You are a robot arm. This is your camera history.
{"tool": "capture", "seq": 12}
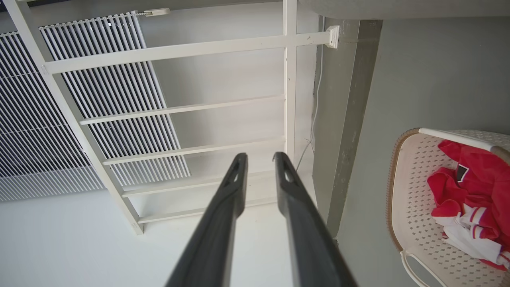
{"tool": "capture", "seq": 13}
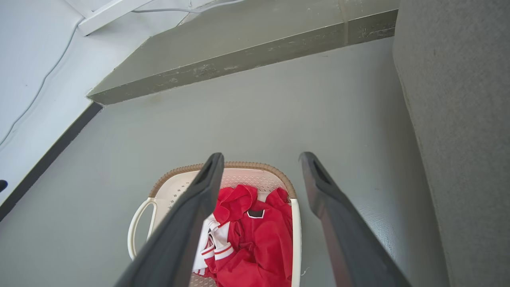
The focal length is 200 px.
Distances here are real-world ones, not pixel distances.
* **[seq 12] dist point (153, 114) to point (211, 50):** 0.336m
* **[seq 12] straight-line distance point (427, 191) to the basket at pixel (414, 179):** 0.048m
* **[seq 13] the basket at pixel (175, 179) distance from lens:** 0.379m
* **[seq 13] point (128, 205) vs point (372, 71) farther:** point (128, 205)
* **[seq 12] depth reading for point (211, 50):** 0.666m
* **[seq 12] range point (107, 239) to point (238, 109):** 1.004m
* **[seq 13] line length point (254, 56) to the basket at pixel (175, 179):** 0.398m
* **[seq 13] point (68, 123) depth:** 0.819m
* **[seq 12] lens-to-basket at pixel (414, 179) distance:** 0.412m
